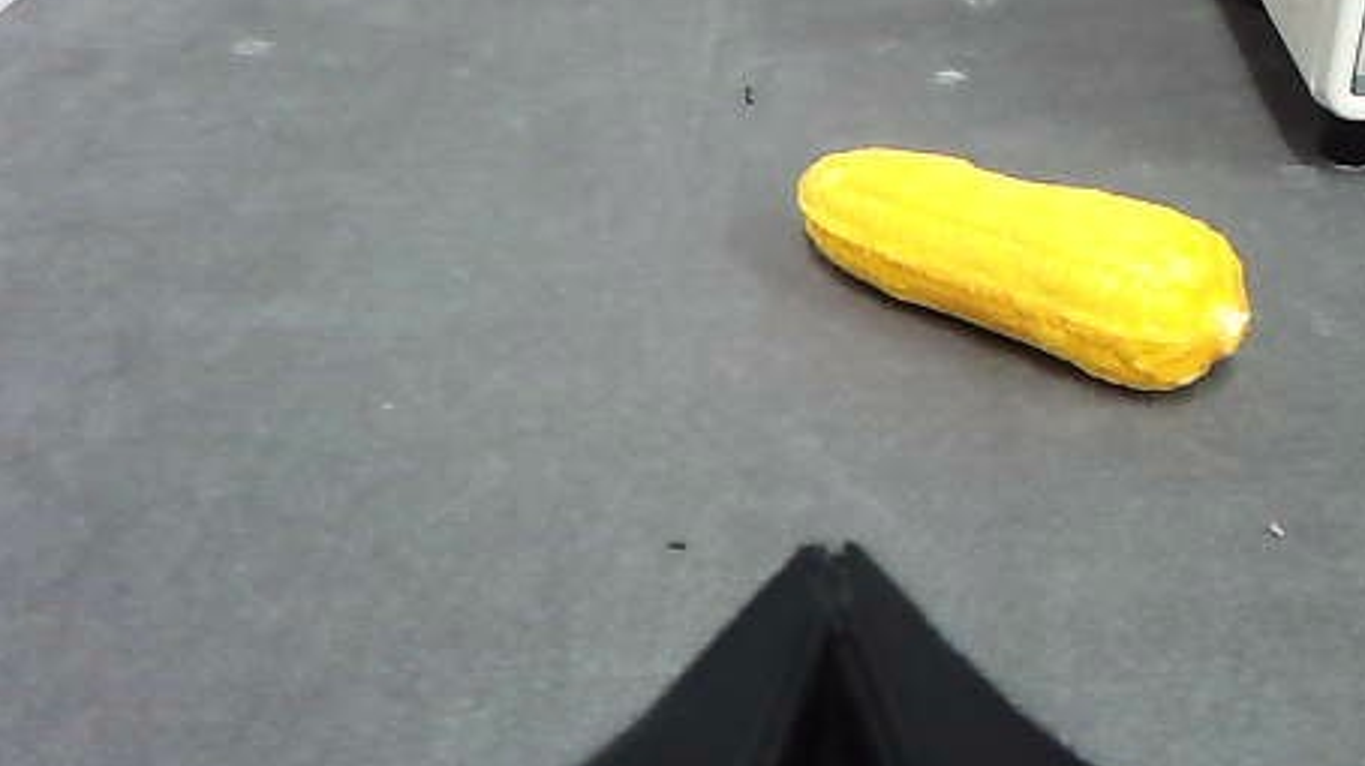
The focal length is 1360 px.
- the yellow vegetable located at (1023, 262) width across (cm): 4
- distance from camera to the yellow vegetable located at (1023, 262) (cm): 34
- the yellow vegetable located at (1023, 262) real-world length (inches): 5
